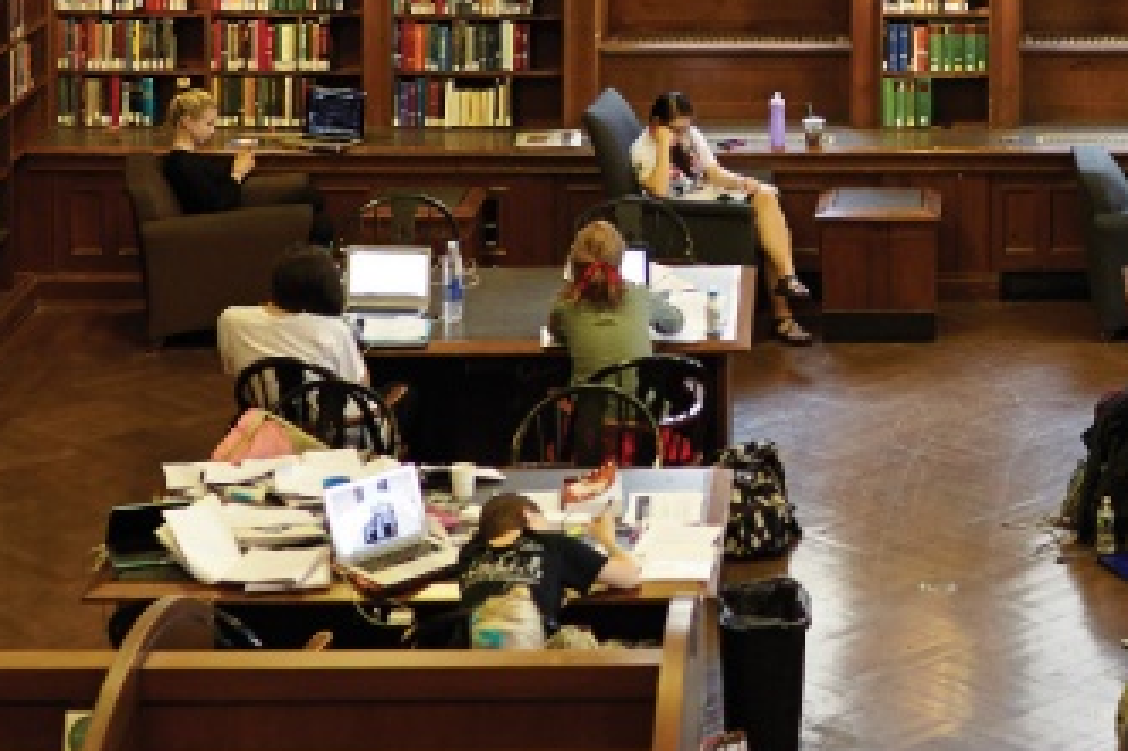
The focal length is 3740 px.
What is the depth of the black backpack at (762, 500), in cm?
1127.3
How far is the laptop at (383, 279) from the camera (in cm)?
1157.8
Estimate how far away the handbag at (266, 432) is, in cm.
964.8
